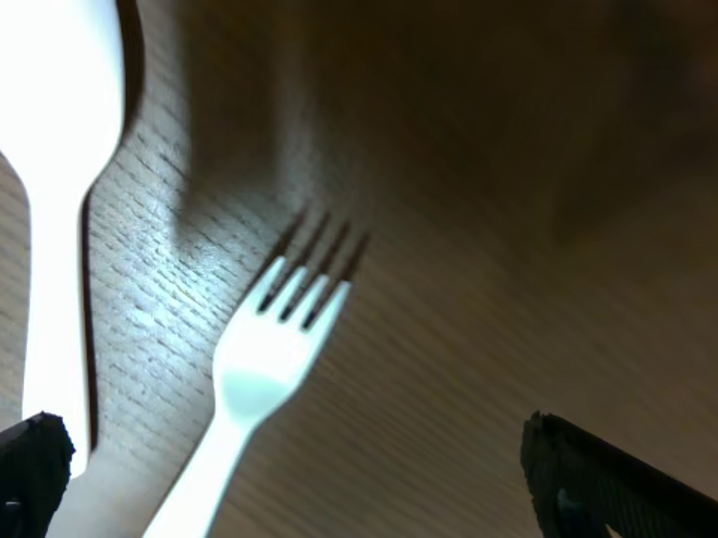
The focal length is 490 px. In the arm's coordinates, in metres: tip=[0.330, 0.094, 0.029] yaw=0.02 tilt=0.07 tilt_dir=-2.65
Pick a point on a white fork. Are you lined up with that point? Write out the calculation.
White fork: pixel (268, 348)
Going straight down, the gripper lands at: (296, 331)
Gap right in the picture ≈ -0.008 m
Gap up in the picture ≈ -0.007 m
Picture right, in the arm's axes = (cos(yaw), sin(yaw)) = (cos(0.02), sin(0.02)) = (1.000, 0.020)
Picture up, in the arm's axes = (-sin(yaw), cos(yaw)) = (-0.020, 1.000)
Move = gap right × picture right + gap up × picture up = -0.008 × (1.000, 0.020) + (-0.007) × (-0.020, 1.000) = (-0.008, -0.007) m
Target = tip + move = (0.330, 0.094) + (-0.008, -0.007) = (0.322, 0.087) m
Distance to move = √((-0.008)² + (-0.007)²) = 0.011 m
Lined up (within 0.02 m)? 0.011 < 0.02, so yes
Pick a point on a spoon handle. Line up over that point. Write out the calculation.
Spoon handle: pixel (56, 356)
Going straight down, the gripper lands at: (296, 331)
Gap right in the picture ≈ -0.070 m
Gap up in the picture ≈ -0.016 m
Picture right, in the arm's axes = (cos(yaw), sin(yaw)) = (cos(0.02), sin(0.02)) = (1.000, 0.020)
Picture up, in the arm's axes = (-sin(yaw), cos(yaw)) = (-0.020, 1.000)
Move = gap right × picture right + gap up × picture up = -0.070 × (1.000, 0.020) + (-0.016) × (-0.020, 1.000) = (-0.070, -0.017) m
Target = tip + move = (0.330, 0.094) + (-0.070, -0.017) = (0.260, 0.077) m
Distance to move = √((-0.070)² + (-0.017)²) = 0.072 m
Already lined up (within 0.02 m)? 0.072 ≥ 0.02, so no
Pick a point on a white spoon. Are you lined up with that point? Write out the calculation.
White spoon: pixel (42, 66)
Going straight down, the gripper lands at: (296, 331)
Gap right in the picture ≈ -0.055 m
Gap up in the picture ≈ 0.064 m
Picture right, in the arm's axes = (cos(yaw), sin(yaw)) = (cos(0.02), sin(0.02)) = (1.000, 0.020)
Picture up, in the arm's axes = (-sin(yaw), cos(yaw)) = (-0.020, 1.000)
Move = gap right × picture right + gap up × picture up = -0.055 × (1.000, 0.020) + 0.064 × (-0.020, 1.000) = (-0.056, 0.063) m
Target = tip + move = (0.330, 0.094) + (-0.056, 0.063) = (0.274, 0.157) m
Distance to move = √((-0.056)² + 0.063²) = 0.084 m
Lined up (within 0.02 m)? 0.084 ≥ 0.02, so no
